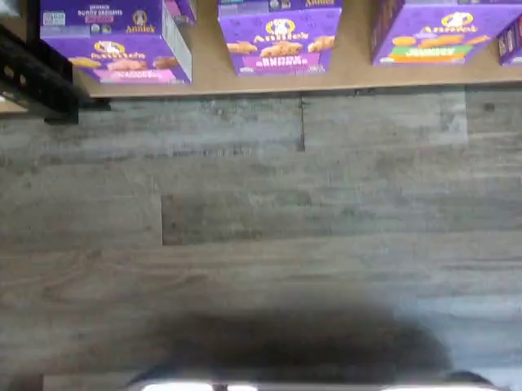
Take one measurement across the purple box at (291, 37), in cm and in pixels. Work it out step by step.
Real size ≈ 13.7 cm
Endpoints: (224, 37), (334, 37)
Size in the image = 334 - 224 = 110 px
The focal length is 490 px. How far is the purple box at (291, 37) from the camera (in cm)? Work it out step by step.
Distance = focal length * real size / size in the image = 490 * 13.7 / 110 = 61.0 cm
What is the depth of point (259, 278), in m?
0.794
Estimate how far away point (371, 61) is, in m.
0.741
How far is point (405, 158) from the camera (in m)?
0.801
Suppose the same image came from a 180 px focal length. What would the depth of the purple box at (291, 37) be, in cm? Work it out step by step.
Distance = focal length * real size / size in the image = 180 * 13.7 / 110 = 22.4 cm
